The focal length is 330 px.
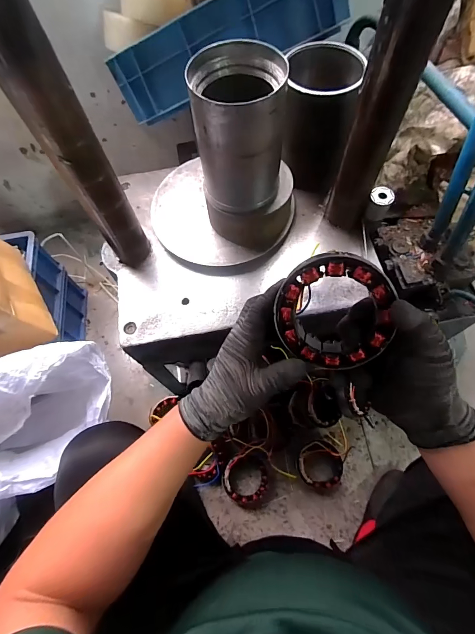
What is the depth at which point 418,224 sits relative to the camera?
2.306 feet

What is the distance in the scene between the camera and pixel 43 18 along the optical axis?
0.727 meters

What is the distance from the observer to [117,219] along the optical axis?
504 millimetres

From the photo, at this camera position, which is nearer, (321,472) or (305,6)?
(305,6)

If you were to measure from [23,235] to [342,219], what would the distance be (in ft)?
2.530

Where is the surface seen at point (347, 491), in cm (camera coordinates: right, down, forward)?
(27.5, 43.5, 81.5)

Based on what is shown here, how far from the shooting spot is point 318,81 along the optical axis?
0.570 m

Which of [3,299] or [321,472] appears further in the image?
[321,472]

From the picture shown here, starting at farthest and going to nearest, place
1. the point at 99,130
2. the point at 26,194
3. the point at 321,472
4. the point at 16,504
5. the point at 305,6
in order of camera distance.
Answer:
1. the point at 26,194
2. the point at 99,130
3. the point at 321,472
4. the point at 16,504
5. the point at 305,6

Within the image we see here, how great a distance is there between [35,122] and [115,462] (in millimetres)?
383

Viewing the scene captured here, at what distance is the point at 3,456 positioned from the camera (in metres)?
0.653

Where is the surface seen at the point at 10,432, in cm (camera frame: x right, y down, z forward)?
(-42.0, 21.4, 60.3)

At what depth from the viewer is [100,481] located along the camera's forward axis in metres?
0.358

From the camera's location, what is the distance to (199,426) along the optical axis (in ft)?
1.158

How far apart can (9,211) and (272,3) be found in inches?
43.75

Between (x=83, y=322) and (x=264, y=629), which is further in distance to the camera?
(x=83, y=322)

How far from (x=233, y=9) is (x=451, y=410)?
0.683 m

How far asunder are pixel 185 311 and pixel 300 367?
11.27 inches

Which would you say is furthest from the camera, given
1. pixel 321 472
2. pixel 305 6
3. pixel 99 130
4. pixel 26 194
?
pixel 26 194

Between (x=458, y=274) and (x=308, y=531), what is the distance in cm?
67.4

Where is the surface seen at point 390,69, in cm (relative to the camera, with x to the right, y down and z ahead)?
(17.5, -28.2, 37.1)

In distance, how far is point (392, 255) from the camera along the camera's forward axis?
0.671 meters

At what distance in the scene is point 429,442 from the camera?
32.8 cm
